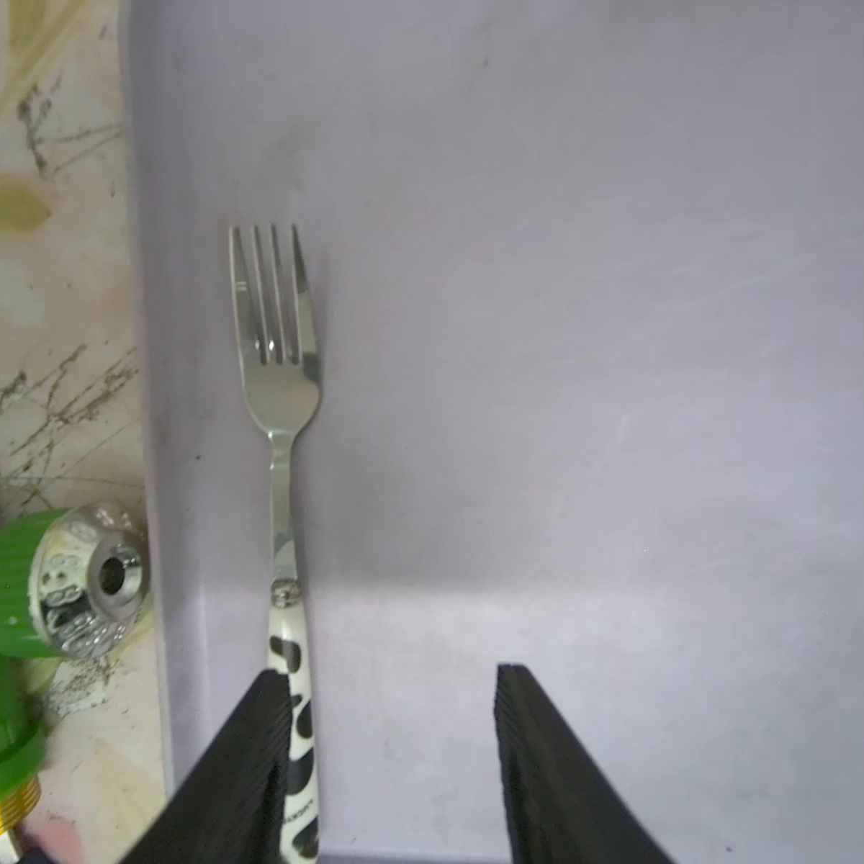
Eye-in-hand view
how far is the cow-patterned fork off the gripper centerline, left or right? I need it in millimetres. left: 33 mm
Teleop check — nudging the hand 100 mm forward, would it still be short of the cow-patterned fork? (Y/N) N
